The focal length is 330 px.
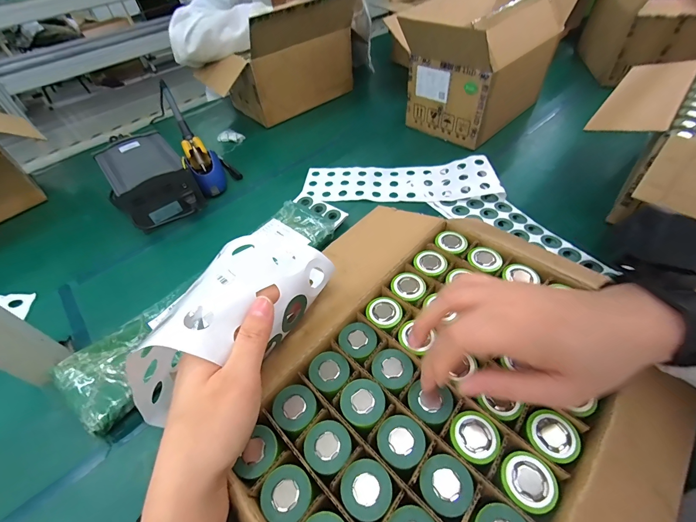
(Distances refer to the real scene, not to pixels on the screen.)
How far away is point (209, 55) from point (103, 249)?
49.9 centimetres

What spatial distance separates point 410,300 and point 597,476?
0.169 meters

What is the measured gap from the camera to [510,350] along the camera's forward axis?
183 millimetres

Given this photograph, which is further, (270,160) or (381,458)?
(270,160)

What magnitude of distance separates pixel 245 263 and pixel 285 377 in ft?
0.314

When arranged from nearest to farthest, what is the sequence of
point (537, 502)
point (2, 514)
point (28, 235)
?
point (537, 502) → point (2, 514) → point (28, 235)

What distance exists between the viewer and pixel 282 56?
0.742 m

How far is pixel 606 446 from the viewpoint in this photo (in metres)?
0.211

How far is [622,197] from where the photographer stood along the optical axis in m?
0.518

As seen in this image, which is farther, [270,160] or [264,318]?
[270,160]

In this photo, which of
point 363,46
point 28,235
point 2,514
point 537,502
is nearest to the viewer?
point 537,502

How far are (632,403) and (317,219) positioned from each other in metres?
0.458

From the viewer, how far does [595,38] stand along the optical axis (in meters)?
0.952

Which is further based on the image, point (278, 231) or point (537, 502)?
point (278, 231)

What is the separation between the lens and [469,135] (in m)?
0.696

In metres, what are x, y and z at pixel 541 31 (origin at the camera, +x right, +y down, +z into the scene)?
(0.408, -0.485, 0.688)

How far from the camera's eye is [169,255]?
59.8cm

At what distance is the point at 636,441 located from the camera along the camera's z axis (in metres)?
0.218

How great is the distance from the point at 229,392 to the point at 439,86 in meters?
0.705

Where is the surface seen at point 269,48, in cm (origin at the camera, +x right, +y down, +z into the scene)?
(-17.1, -46.1, 70.5)

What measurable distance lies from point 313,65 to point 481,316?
81.0 centimetres

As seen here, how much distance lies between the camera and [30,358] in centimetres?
38.4

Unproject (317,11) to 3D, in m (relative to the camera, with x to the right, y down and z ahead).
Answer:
(-0.067, -0.550, 0.718)
